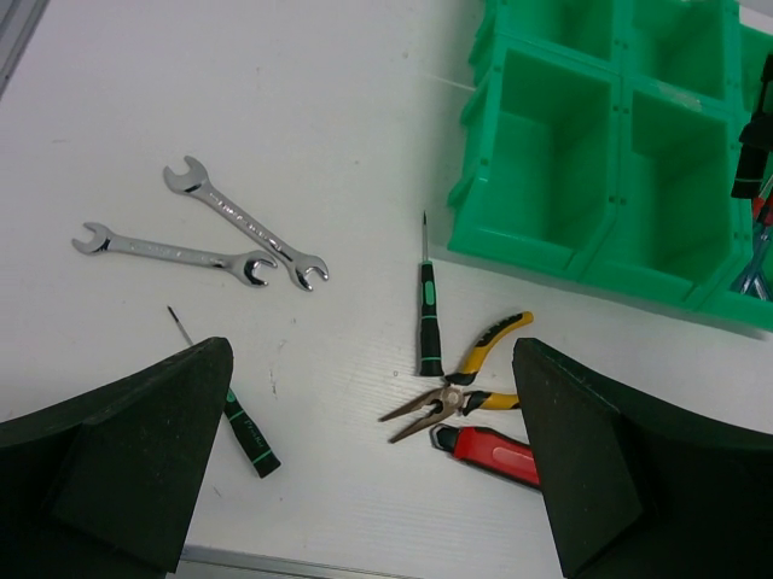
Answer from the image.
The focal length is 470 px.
From the wrist camera's view, which side of the handle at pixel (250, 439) faces toward the gripper: left or right?
Answer: right
From the camera's view, which way, left or right, would the handle need to slide to meet the gripper?
Answer: right
